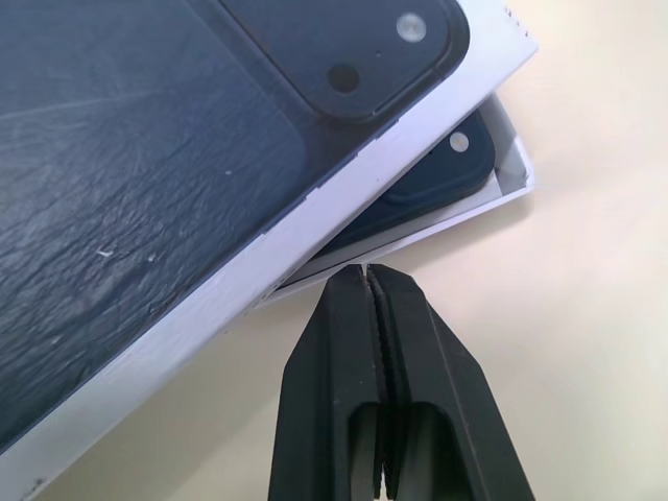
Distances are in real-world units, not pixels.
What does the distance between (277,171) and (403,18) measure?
49 millimetres

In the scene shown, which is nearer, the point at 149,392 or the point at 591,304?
the point at 149,392

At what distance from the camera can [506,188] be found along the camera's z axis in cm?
14.3

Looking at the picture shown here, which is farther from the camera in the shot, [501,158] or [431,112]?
[501,158]

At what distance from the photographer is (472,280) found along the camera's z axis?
14.0 centimetres

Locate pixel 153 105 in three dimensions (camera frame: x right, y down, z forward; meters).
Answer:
(-0.036, -0.029, 0.084)

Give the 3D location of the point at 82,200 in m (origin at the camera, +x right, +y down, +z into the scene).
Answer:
(-0.047, -0.009, 0.078)

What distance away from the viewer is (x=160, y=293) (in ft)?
0.251

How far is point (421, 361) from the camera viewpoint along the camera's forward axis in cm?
6.4

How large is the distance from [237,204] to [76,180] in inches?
1.21

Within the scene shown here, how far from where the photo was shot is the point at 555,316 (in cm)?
14.1

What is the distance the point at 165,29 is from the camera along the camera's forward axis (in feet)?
0.285

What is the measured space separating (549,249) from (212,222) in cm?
12.2

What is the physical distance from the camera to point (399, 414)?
0.061 m

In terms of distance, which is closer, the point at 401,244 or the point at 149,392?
the point at 149,392

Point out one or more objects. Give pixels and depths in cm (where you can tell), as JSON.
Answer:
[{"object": "white box", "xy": [510, 171], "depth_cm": 14.1}, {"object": "phone", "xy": [444, 171]}]

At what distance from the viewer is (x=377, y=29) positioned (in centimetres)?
9.4

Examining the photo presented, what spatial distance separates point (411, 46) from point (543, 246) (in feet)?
0.298
